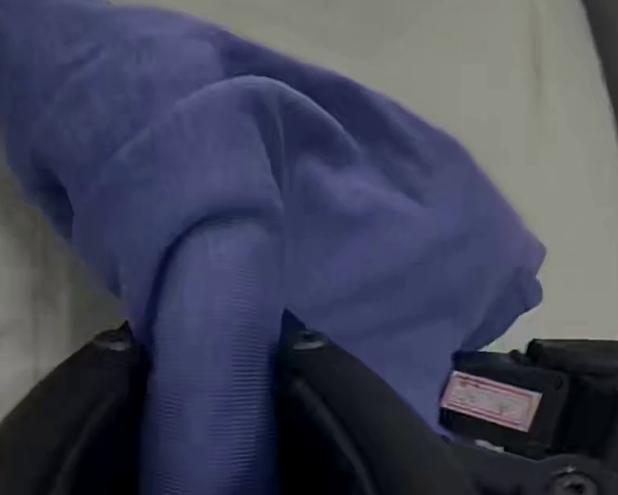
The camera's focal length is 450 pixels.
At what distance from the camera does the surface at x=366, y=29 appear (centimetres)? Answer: The depth is 21.1 centimetres.
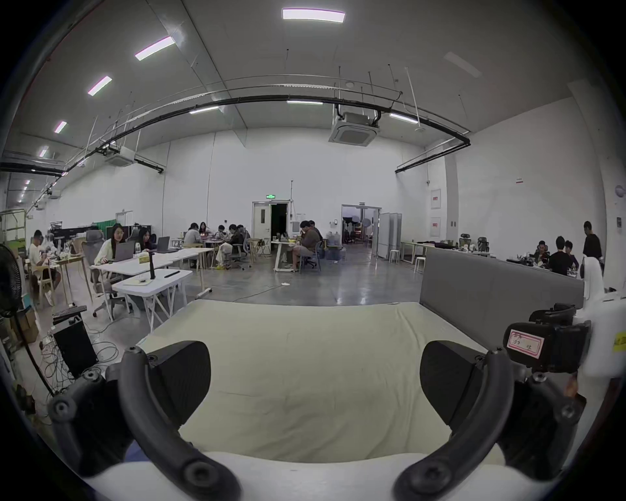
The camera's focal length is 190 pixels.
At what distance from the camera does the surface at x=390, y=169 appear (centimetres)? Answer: The depth is 686.6 centimetres.
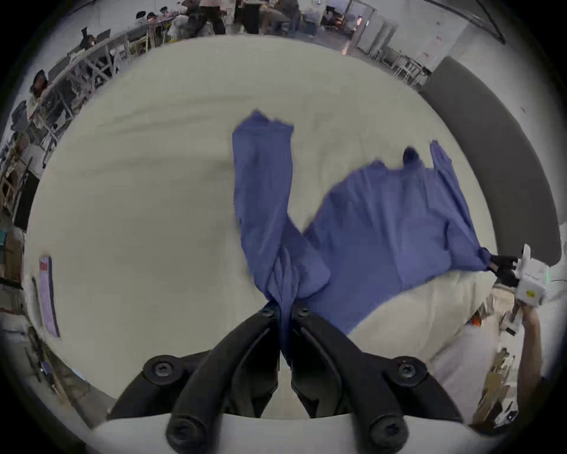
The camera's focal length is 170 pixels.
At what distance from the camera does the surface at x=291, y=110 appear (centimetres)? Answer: The depth is 28.0 centimetres.
